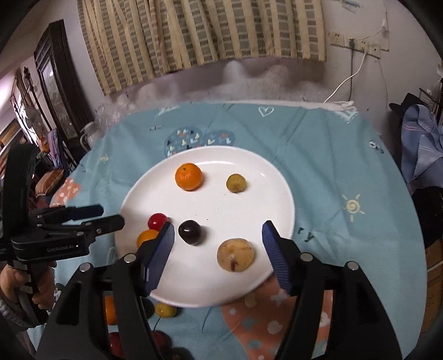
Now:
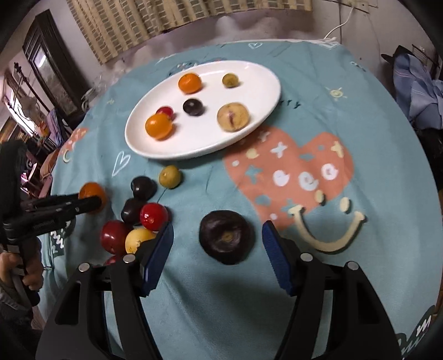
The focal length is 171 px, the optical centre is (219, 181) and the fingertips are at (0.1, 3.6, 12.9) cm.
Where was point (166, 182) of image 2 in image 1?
[163, 316]
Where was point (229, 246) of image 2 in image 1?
out of view
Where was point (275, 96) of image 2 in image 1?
[288, 228]
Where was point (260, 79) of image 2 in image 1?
[272, 189]
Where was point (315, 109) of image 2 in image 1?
[328, 239]
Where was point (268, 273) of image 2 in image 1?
out of view
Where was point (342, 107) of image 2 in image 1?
[357, 230]
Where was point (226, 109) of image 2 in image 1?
[228, 255]
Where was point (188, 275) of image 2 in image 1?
out of view
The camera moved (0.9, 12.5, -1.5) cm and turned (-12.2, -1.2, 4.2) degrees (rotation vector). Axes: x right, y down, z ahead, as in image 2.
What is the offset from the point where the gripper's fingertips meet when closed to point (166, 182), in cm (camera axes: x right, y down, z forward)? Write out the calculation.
Same point in image 1: (163, 316)
Lens distortion: too large to triangulate
Depth: about 18.9 cm
Right of the camera: about -6.0 cm
Down from the camera: about 0.2 cm
Offset = (right, down, depth) - fingertips = (-6.0, 0.2, 18.9) - (0.1, 3.6, 12.9) = (-6.1, -3.4, 6.0) cm
Between the fingers? no
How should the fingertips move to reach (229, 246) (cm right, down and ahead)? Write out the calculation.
Same point in image 1: out of view, so can't triangulate
Depth: about 13.2 cm
Right of the camera: about 0.8 cm
Down from the camera: about 5.3 cm
Offset = (right, down, depth) - fingertips = (0.8, 5.3, 13.2) - (0.1, 3.6, 12.9) = (0.7, 1.7, 0.3) cm
Between the fingers? maybe
